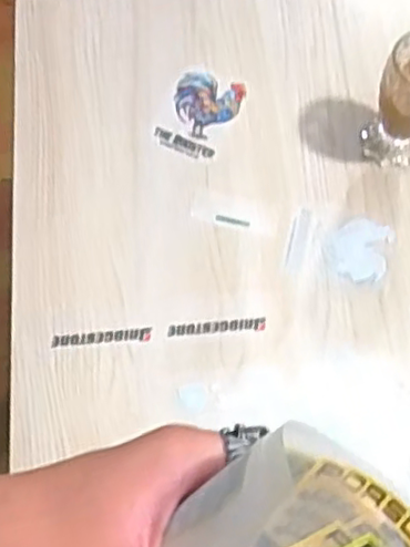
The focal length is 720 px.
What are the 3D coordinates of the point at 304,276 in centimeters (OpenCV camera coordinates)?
(9.9, 0.3, 71.8)

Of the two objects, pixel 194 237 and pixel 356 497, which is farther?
pixel 194 237

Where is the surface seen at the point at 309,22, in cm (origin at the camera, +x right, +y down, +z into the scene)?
(11.9, -28.5, 85.0)

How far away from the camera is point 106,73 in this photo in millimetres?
797

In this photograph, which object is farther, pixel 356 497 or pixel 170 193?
pixel 170 193

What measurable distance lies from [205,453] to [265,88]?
65.0 cm

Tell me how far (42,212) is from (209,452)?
558 millimetres

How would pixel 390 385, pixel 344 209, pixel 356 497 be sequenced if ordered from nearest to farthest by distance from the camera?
pixel 356 497 < pixel 390 385 < pixel 344 209

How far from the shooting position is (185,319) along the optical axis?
0.69 meters

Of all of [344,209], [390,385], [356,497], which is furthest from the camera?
[344,209]

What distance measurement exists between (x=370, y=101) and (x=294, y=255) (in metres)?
0.21

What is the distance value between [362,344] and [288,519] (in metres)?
0.49

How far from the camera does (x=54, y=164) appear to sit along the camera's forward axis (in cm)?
76.3

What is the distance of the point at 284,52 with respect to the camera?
0.83 m

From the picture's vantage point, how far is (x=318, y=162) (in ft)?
2.56

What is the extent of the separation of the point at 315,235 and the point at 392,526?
1.788 feet

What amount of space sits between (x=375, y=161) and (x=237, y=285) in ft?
0.68

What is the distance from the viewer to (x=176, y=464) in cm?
22.1

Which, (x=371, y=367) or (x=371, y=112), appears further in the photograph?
(x=371, y=112)

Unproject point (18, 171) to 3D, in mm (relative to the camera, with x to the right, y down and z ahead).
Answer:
(-195, -106, 760)

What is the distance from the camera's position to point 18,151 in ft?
2.52

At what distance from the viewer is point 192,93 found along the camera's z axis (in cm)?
80.1

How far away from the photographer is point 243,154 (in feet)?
2.56
